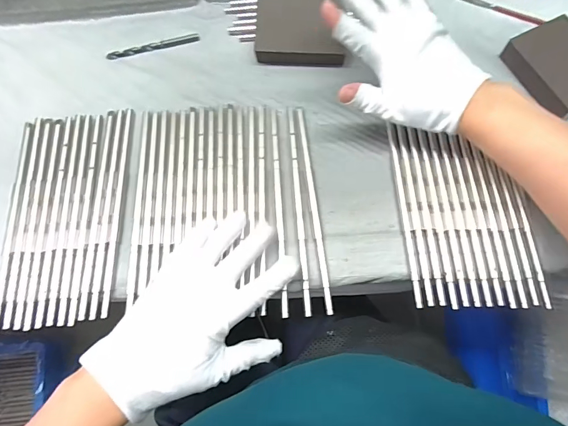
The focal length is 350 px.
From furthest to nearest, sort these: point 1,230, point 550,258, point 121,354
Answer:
point 1,230, point 550,258, point 121,354

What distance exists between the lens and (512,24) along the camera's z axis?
1.243ft

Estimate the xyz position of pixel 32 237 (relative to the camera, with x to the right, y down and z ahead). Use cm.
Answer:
(-23.9, 2.4, 35.0)

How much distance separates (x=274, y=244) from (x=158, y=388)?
146 millimetres

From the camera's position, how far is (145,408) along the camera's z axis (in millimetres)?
257

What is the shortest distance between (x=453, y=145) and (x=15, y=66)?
0.489 m

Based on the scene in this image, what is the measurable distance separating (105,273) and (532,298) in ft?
1.257

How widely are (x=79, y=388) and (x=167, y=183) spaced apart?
186 mm

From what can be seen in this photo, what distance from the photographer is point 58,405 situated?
0.245 m

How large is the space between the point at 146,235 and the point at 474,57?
39.7 centimetres

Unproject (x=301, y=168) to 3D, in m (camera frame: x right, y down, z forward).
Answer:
(0.018, -0.044, 0.353)

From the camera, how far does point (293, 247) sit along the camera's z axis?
33.1cm

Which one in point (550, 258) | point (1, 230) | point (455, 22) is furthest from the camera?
point (455, 22)

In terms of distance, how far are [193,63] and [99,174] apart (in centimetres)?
16.0

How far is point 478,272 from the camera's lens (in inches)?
12.20

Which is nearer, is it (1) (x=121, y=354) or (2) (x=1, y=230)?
(1) (x=121, y=354)

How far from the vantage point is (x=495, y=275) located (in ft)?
1.005

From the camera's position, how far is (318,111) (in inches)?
14.73

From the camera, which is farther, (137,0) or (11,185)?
(137,0)

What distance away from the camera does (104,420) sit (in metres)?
0.248

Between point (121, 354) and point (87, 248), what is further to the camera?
point (87, 248)

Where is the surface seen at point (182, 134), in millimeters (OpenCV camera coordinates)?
(-105, -82, 374)

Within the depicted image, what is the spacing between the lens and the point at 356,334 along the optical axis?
41.2 cm
